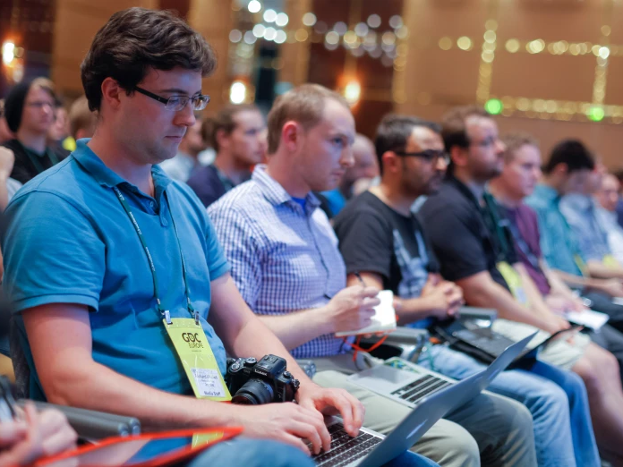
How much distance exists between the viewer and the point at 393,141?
9.38 feet

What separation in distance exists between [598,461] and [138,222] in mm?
1915

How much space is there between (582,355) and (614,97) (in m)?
6.70

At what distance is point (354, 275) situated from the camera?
236 centimetres

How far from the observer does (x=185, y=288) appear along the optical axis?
1.43 m

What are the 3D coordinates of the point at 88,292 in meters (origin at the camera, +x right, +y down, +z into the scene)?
(-0.42, 0.11, 1.19)

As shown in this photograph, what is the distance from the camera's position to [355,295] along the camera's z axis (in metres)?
1.89

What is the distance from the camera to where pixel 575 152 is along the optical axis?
491 cm

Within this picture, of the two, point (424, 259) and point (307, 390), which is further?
point (424, 259)

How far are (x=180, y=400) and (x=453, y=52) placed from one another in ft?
27.6

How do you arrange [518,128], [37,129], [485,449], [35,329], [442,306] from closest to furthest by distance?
[35,329]
[485,449]
[442,306]
[37,129]
[518,128]

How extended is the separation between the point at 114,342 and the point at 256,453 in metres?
0.42

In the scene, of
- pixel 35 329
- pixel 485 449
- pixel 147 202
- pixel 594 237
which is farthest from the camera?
pixel 594 237

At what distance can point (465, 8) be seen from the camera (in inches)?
343

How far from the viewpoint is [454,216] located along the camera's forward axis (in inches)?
115

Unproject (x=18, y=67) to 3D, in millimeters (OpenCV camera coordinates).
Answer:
(-1959, -1110, 4264)

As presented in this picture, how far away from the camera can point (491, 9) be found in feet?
28.3

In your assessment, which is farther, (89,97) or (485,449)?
(485,449)

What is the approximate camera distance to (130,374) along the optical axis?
1.28m

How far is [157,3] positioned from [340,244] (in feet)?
24.2

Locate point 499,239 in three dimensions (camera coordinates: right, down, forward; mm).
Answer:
(999, 31, 3360)

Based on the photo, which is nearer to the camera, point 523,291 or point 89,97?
point 89,97

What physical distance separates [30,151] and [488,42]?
23.7 ft
